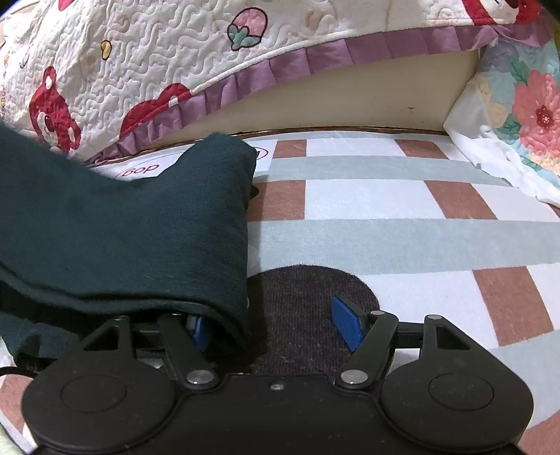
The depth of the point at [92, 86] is 0.357 m.
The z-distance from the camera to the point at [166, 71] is 0.349 m.
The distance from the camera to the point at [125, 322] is 0.076 m.
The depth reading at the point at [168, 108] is 0.395 m.
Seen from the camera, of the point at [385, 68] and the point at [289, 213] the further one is the point at [385, 68].
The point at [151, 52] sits 0.324 m from the camera.
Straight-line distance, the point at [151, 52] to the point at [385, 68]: 0.398 m.
